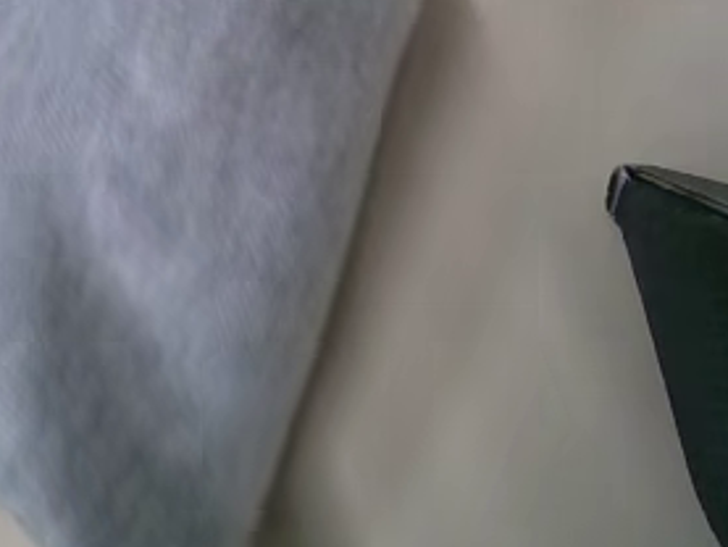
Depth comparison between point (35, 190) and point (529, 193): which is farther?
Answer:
point (35, 190)
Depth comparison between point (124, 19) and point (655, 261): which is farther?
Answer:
point (124, 19)
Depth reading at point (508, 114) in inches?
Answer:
4.5
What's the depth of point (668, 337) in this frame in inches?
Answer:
3.8
